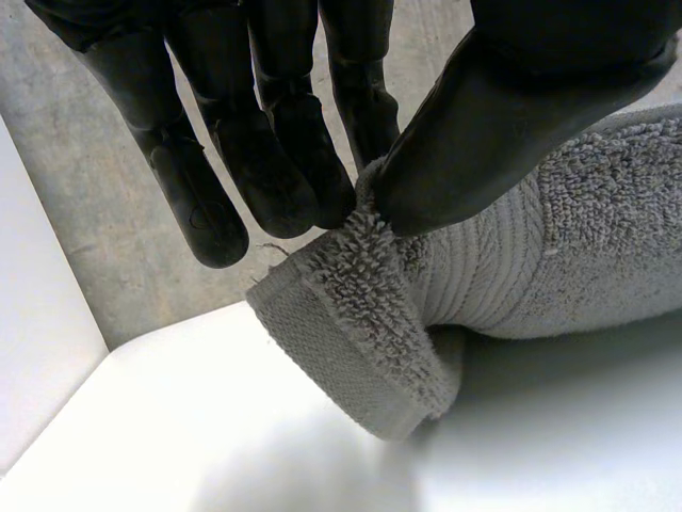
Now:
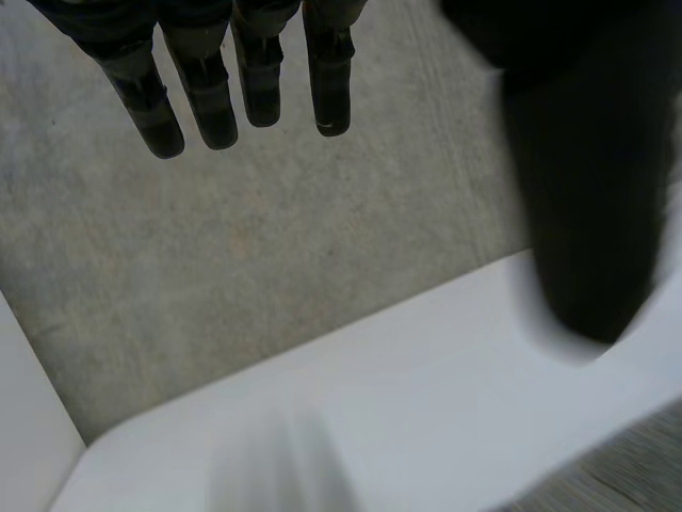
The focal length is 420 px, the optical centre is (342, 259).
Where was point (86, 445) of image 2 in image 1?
[109, 350]
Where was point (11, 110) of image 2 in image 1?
[58, 54]
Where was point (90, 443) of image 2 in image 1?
[112, 349]
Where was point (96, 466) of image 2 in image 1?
[117, 362]
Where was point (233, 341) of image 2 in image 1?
[239, 273]
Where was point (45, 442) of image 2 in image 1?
[77, 338]
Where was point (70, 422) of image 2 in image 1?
[97, 329]
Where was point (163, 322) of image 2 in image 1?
[179, 251]
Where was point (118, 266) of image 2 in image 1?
[143, 198]
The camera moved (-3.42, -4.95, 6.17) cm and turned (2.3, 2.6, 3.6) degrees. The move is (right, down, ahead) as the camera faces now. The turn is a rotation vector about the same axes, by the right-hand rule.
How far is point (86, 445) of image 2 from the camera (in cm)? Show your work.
Match in image 1: (109, 350)
Lens distortion: small
Without the rotation = (109, 350) rotated by (-2.3, -2.6, -3.6) degrees = (88, 386)
Parallax in y = 386 − 445 = -59 px
Pixels from centre = 386 − 259 = 127 px
Depth = (focal length × move down − pixels from centre × move ahead) / parallax = (420 × (-4.95) − 127 × 6.17) / (-59) = (-2079 − 783.59) / (-59) = -2862.59 / (-59) = 48.5 cm
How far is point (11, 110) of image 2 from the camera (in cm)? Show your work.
Match in image 1: (58, 54)
Lens distortion: small
Without the rotation = (58, 54) rotated by (-2.3, -2.6, -3.6) degrees = (23, 87)
Parallax in y = 87 − 110 = -23 px
Pixels from centre = 87 − 259 = -172 px
Depth = (focal length × move down − pixels from centre × move ahead) / parallax = (420 × (-4.95) − (-172) × 6.17) / (-23) = (-2079 − (-1061.24)) / (-23) = -1017.76 / (-23) = 44.3 cm
